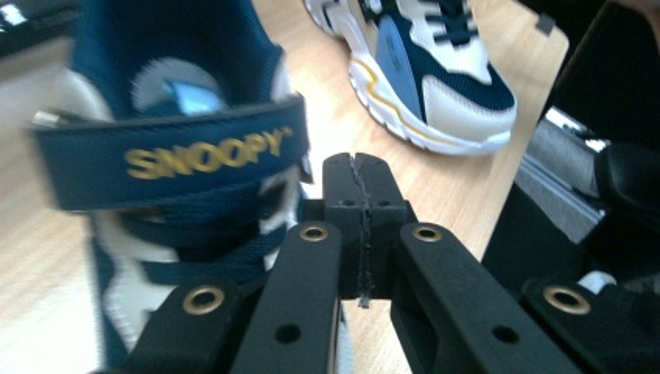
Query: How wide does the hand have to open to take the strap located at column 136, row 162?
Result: 1.9cm
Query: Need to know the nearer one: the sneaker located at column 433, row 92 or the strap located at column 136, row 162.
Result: The strap sits closer.
